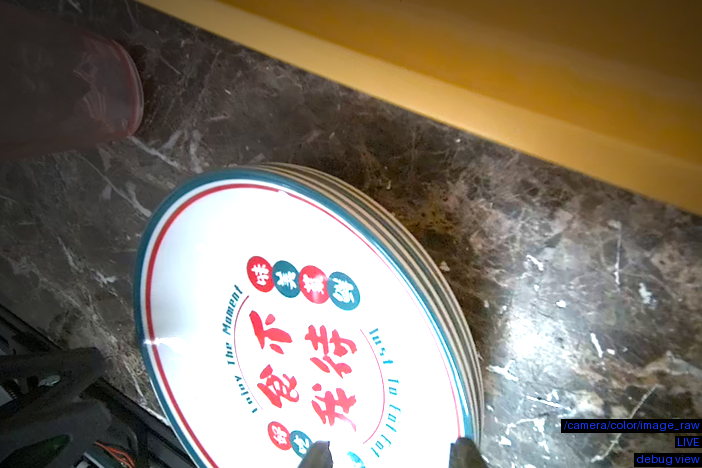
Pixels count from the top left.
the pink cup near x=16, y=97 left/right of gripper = left
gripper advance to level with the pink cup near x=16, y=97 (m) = 0.12
